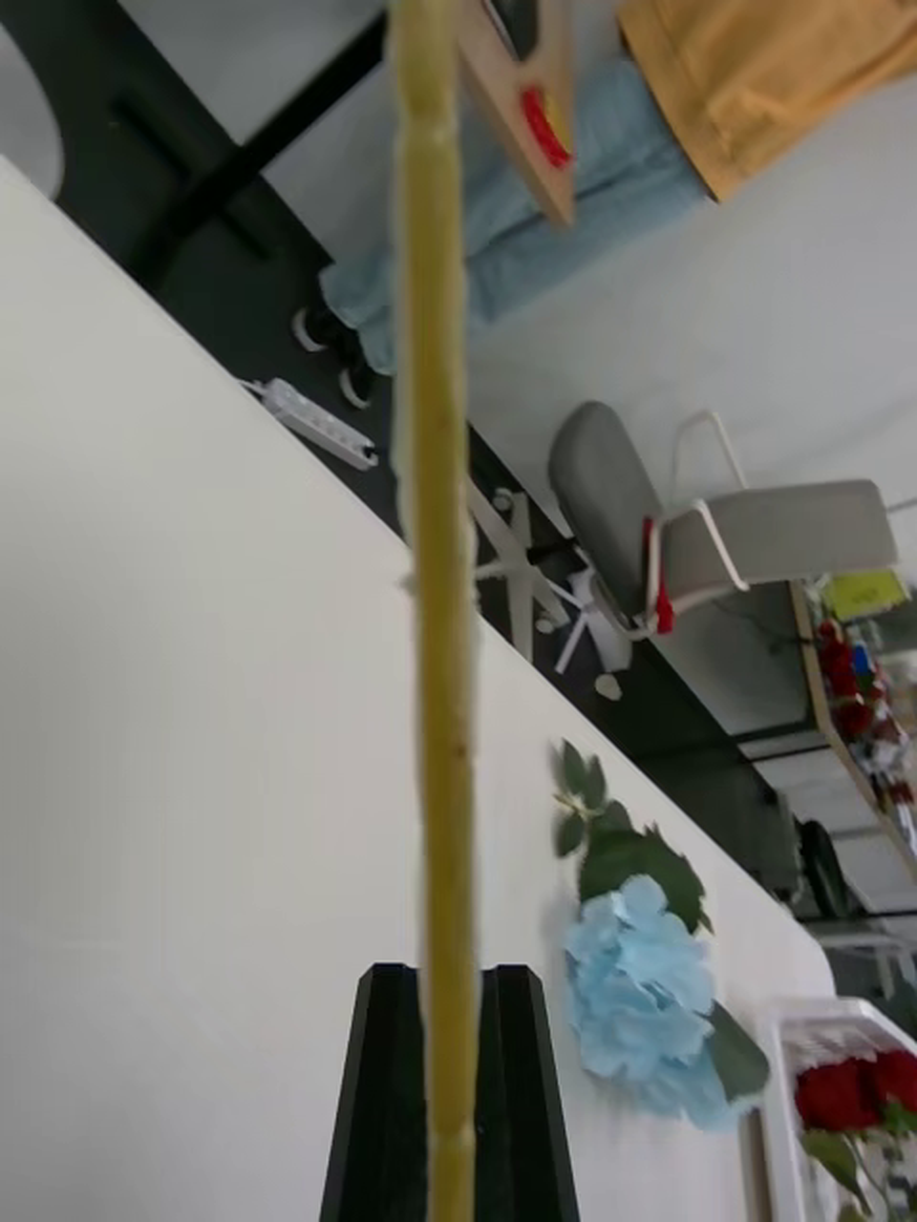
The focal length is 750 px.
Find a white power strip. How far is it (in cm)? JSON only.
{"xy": [316, 421], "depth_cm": 164.4}
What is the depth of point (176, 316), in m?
1.427
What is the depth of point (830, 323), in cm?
189.1
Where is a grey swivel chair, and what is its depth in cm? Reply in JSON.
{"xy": [755, 526], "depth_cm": 178.0}
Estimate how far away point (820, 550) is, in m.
1.615
